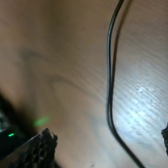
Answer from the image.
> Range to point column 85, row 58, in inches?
9in
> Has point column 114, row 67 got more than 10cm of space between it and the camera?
Yes
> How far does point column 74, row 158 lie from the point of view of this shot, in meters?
0.29m
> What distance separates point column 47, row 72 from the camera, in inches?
11in
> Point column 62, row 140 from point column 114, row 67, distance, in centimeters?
19cm
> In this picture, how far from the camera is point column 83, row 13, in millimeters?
210mm
